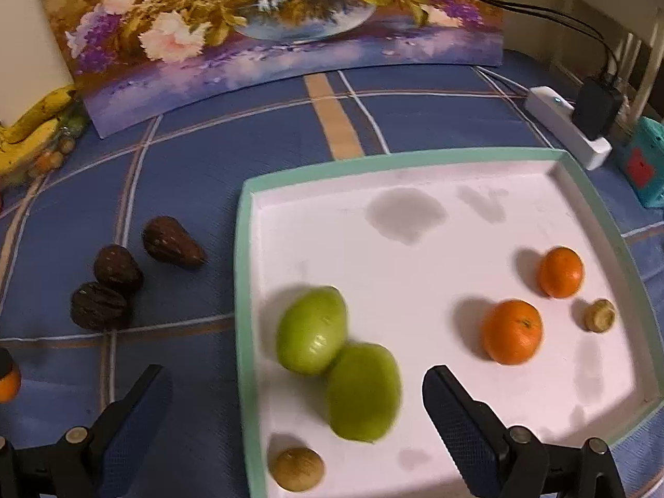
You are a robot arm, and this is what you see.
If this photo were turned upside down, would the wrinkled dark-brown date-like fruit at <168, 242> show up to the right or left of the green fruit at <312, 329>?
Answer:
right
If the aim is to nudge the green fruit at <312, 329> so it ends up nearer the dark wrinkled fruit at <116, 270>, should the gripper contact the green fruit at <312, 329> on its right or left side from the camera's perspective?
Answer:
right
